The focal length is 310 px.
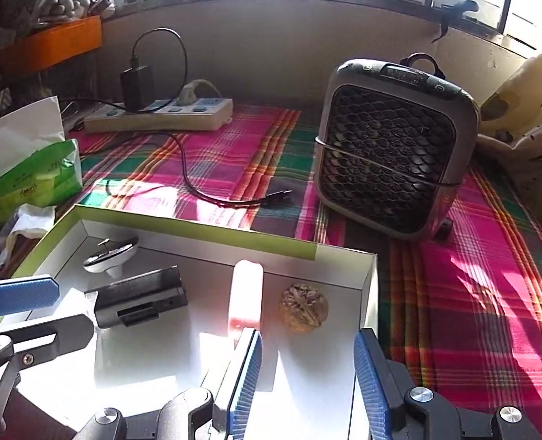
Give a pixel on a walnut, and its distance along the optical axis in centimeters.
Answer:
(304, 307), 16.3 centimeters

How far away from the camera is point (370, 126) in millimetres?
202

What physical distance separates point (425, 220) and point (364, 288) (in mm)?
72

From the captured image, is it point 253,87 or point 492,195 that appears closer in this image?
point 492,195

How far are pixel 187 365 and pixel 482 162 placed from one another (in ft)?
1.586

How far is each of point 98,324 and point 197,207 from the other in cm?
13.7

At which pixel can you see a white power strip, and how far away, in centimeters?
[161, 116], 41.0 centimeters

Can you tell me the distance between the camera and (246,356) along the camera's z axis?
96 millimetres

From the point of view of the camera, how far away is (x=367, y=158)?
0.697 ft

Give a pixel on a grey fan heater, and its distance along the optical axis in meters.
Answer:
(394, 146), 0.198 meters

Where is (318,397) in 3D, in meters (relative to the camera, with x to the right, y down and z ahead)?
(0.024, 0.094, 0.142)

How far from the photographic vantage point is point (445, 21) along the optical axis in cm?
37.0

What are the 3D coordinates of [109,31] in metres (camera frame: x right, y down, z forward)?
(-0.360, -0.421, 0.507)

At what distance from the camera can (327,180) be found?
9.65 inches

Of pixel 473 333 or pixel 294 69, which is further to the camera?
pixel 294 69

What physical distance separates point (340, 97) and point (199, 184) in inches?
6.35

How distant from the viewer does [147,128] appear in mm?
422

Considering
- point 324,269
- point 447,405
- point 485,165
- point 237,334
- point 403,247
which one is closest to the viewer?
point 447,405

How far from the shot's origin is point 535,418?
110mm

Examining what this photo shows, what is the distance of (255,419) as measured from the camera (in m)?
0.133
